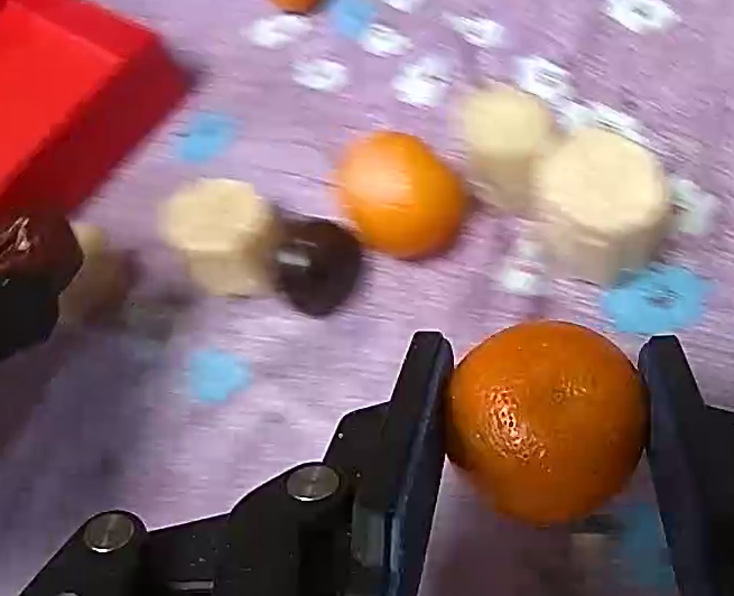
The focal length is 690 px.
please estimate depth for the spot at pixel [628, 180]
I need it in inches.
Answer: 6.2 inches
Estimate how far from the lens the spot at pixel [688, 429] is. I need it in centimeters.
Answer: 8.9 centimeters
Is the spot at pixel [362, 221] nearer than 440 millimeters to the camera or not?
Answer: Yes
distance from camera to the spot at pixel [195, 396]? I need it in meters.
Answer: 0.201 meters
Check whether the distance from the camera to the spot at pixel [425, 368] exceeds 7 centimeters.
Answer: Yes
